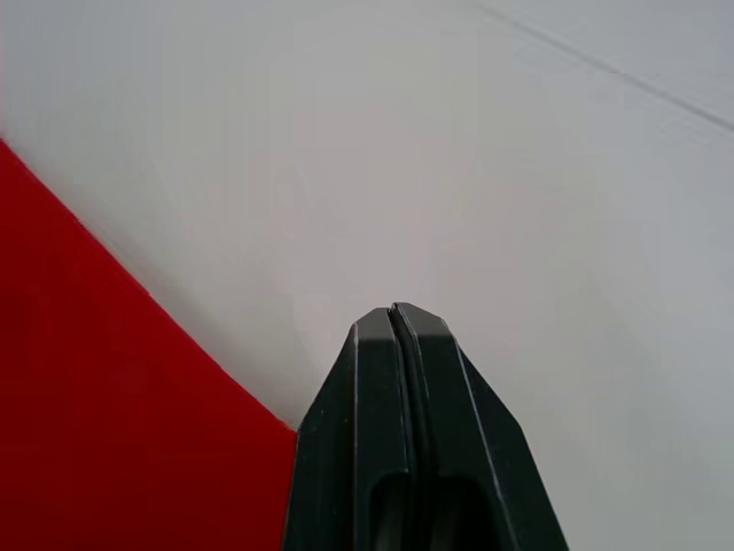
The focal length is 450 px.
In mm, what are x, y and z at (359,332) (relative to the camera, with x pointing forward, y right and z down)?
(76, -1, 10)

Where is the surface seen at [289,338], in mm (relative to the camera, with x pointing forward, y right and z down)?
(150, -26, 22)

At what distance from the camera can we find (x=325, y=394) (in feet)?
0.21

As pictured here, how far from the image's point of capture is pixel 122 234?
0.17m

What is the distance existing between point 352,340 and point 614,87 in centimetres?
24.0

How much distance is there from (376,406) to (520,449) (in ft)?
0.07

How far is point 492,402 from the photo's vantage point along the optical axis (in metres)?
0.07

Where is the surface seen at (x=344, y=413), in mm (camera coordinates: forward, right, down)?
(62, -3, 20)

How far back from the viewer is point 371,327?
0.08 m

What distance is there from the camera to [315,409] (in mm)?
63

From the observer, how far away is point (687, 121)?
23.1cm

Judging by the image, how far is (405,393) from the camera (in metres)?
0.07

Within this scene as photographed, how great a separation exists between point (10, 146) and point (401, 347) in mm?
201

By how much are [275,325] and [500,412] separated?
102 mm

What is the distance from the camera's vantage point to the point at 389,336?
74 millimetres

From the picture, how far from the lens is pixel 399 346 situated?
0.07m
